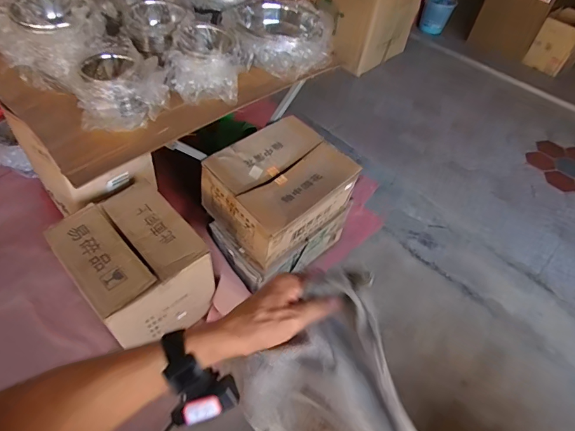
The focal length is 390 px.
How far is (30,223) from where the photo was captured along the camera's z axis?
1.674m

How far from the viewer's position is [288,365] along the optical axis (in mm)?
480

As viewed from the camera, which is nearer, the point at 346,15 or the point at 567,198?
the point at 567,198

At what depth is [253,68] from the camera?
1391 millimetres

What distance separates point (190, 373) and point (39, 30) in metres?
1.159

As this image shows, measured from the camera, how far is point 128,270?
1.206 meters

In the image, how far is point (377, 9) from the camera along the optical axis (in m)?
2.386

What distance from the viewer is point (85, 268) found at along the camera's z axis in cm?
120.2

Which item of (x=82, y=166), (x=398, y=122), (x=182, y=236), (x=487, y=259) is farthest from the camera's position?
(x=398, y=122)

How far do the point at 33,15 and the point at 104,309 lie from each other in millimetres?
896

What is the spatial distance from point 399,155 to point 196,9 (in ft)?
4.387

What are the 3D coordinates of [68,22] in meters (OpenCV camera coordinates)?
(-0.668, -0.590, 1.123)

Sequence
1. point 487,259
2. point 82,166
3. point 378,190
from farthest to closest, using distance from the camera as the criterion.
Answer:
point 378,190 > point 487,259 > point 82,166

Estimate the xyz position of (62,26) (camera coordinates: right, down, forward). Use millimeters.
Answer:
(-666, -561, 1088)

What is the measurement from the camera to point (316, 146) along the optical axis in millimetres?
1515

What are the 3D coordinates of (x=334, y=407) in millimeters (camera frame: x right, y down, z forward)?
(53, 217, 457)

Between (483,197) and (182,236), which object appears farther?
(483,197)

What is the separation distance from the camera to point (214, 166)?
1.359 meters

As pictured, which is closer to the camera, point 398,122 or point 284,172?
point 284,172

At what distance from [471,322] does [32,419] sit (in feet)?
5.830

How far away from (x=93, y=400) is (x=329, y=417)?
26.5 cm

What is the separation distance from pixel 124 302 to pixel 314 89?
1.653 metres

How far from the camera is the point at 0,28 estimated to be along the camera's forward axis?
117.3 cm
